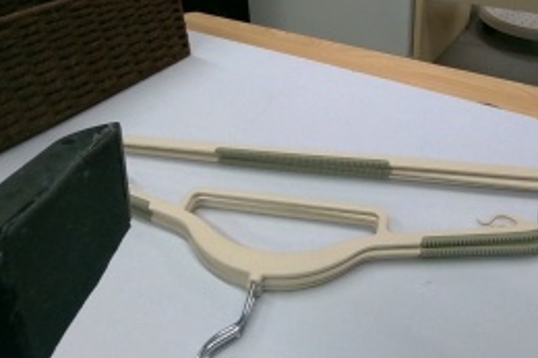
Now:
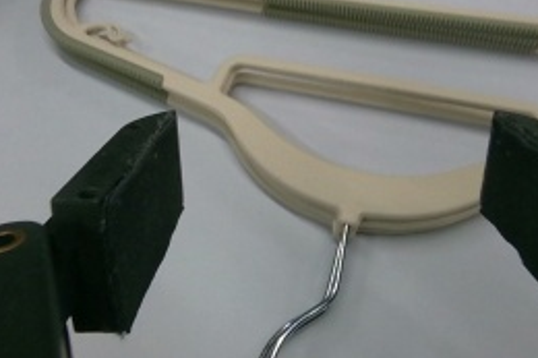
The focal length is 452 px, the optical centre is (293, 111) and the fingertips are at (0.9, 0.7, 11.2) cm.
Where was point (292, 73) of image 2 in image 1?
[232, 197]
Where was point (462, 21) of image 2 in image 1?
[342, 160]
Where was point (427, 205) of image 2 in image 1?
[303, 268]
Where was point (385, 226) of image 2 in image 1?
[278, 283]
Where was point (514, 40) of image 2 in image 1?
[372, 170]
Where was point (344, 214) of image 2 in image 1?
[252, 275]
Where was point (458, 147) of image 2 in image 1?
[333, 237]
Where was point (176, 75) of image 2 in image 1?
[158, 201]
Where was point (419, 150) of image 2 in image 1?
[307, 239]
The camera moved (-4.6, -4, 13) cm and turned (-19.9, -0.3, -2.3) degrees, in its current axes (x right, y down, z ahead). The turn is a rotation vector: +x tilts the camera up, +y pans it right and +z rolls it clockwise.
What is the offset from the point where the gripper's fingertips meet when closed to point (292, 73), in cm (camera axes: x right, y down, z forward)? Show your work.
Match in image 1: (232, 197)
Lens distortion: small
Without the rotation = (232, 197) rotated by (19.9, 0.3, 2.3) degrees = (234, 36)
Shift in x = 234 - 292 = -58 px
Pixels from centre = 234 - 293 = -59 px
Depth = (focal length * move right - pixels from centre * move ahead) / shift = (452 * (-4.6) - (-59) * 13) / (-58) = (-2079.2 - (-767)) / (-58) = -1312.2 / (-58) = 22.6 cm
Right of the camera = (x - centre x) * depth / focal length = (292 - 293) * 22.6 / 452 = -0.1 cm
Down from the camera = (y - centre y) * depth / focal length = (73 - 111) * 22.6 / 452 = -1.9 cm
Offset = (right, down, depth) - fingertips = (-0.1, -1.9, 22.6) - (0.9, 0.7, 11.2) = (-1.0, -2.6, 11.4) cm
Between the fingers? no
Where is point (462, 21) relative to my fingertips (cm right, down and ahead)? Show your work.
Match in image 1: (342, 160)
Lens distortion: small
Without the rotation = (342, 160) rotated by (19.9, 0.3, 2.3) degrees = (347, 3)
Shift in x = 347 - 462 = -115 px
Pixels from centre = 347 - 293 = 54 px
Depth = (focal length * move right - pixels from centre * move ahead) / shift = (452 * (-4.6) - 54 * 13) / (-115) = (-2079.2 - 702) / (-115) = -2781.2 / (-115) = 24.2 cm
Right of the camera = (x - centre x) * depth / focal length = (462 - 293) * 24.2 / 452 = 9.0 cm
Down from the camera = (y - centre y) * depth / focal length = (21 - 111) * 24.2 / 452 = -4.8 cm
Offset = (right, down, depth) - fingertips = (9.0, -4.8, 24.2) - (0.9, 0.7, 11.2) = (8.1, -5.5, 13.0) cm
Between the fingers? no
